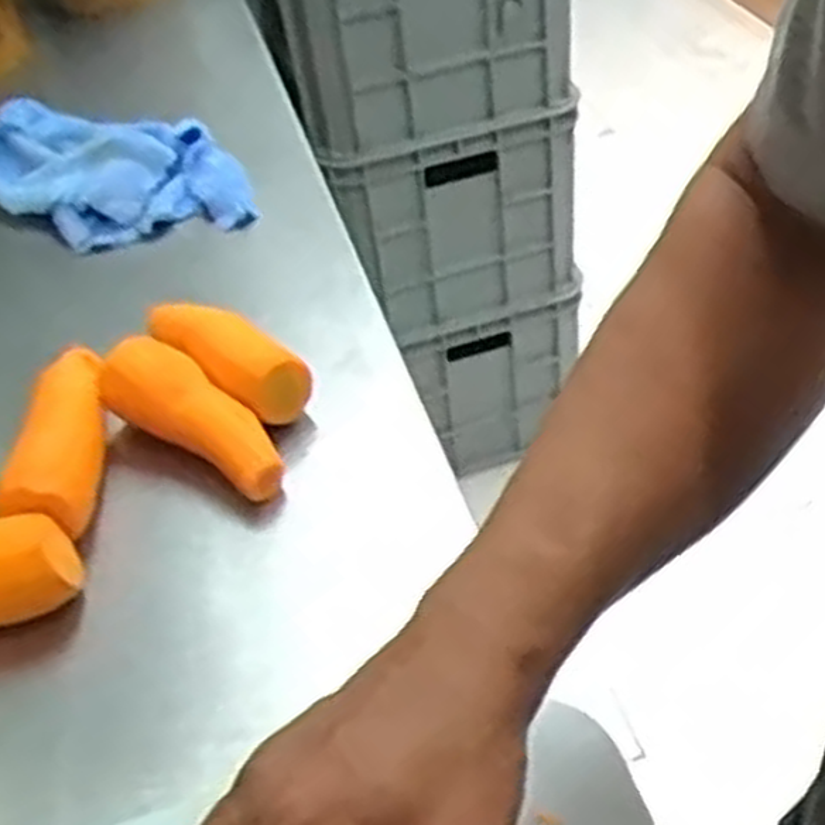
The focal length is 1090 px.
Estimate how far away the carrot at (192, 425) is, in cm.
58.6
